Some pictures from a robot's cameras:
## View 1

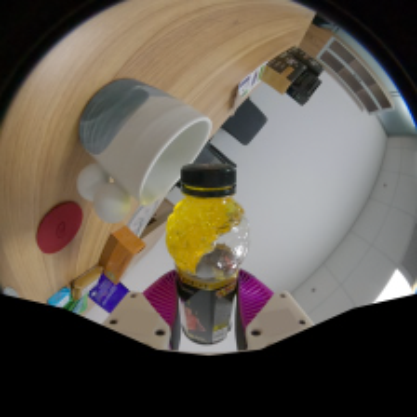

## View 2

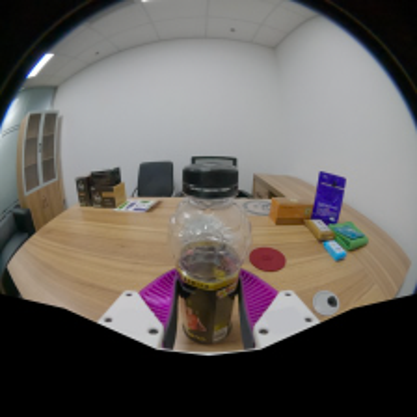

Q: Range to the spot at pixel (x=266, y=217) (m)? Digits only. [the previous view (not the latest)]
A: 1.663
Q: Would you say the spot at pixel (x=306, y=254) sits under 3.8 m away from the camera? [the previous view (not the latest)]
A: yes
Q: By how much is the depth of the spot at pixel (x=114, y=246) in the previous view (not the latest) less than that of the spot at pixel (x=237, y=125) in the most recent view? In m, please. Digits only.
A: 1.294
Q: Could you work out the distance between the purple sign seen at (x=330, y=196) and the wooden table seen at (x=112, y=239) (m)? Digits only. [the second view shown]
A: 0.753
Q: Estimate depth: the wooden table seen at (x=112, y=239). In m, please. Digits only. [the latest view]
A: 0.405
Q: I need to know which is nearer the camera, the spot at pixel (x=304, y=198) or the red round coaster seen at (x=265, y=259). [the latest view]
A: red round coaster seen at (x=265, y=259)
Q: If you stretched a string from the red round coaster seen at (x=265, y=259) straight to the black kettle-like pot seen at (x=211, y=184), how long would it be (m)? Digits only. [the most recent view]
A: 0.320
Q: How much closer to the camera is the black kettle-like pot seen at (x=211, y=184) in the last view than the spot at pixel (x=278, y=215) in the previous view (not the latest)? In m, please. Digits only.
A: 1.557
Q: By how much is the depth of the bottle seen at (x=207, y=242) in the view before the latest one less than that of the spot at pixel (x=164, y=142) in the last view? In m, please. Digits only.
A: 1.578
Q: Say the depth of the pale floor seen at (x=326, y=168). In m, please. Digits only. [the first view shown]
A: 1.469
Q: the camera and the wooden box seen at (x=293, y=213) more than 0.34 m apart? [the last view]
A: yes
